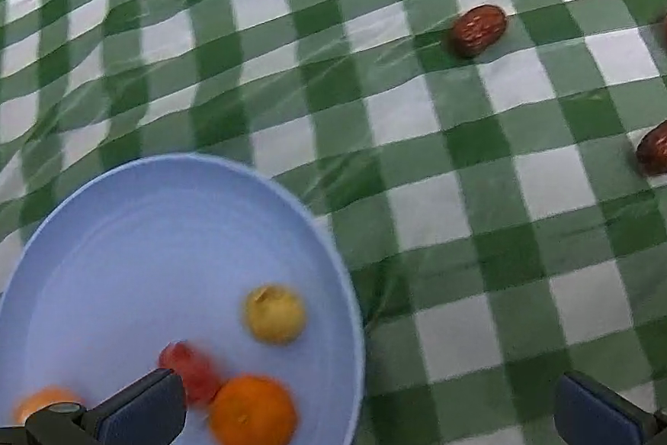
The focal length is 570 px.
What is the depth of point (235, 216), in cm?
26.0
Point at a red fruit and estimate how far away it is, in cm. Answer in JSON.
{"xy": [193, 362], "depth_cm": 22.8}
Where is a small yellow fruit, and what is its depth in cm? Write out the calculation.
Position in the image: (274, 311)
Opposite edges: (244, 314), (306, 314)
Span in pixels = 306 - 244 = 62 px
Physical span ≈ 2.7 cm
Depth = focal length × physical span / span in pixels = 570 × 2.7 / 62 = 24.8 cm
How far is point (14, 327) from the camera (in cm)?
25.5
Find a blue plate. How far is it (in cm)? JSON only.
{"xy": [155, 253], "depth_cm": 26.6}
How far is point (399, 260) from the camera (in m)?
0.25
